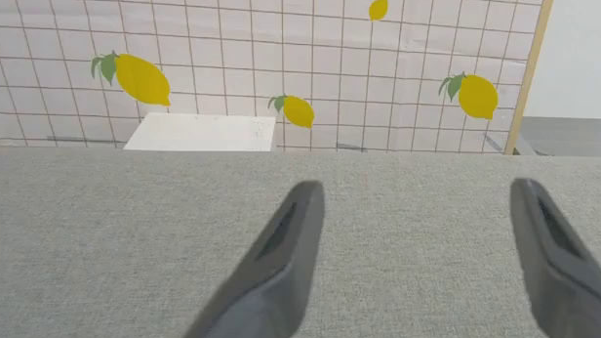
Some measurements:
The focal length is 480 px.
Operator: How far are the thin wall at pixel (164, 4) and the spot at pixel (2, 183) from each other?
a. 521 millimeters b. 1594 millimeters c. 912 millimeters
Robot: a
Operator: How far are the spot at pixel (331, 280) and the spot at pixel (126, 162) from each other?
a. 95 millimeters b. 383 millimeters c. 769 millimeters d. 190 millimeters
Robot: d
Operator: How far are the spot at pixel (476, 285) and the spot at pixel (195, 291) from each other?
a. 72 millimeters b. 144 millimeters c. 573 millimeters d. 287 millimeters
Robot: b
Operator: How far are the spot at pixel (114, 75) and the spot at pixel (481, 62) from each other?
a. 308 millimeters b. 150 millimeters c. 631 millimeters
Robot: c
